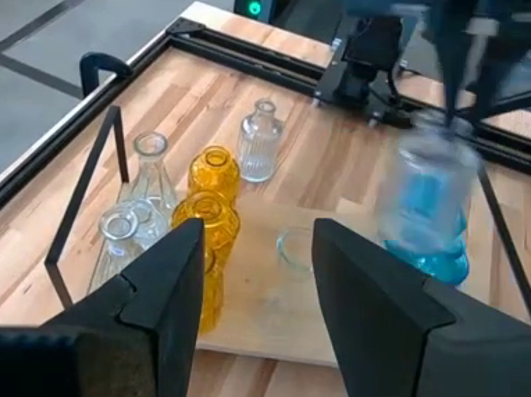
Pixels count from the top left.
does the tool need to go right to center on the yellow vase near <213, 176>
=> No
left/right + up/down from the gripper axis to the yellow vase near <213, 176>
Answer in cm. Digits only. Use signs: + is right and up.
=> -2.3, -13.6
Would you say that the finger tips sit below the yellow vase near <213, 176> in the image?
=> Yes
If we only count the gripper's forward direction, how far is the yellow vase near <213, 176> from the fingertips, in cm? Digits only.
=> 37.7
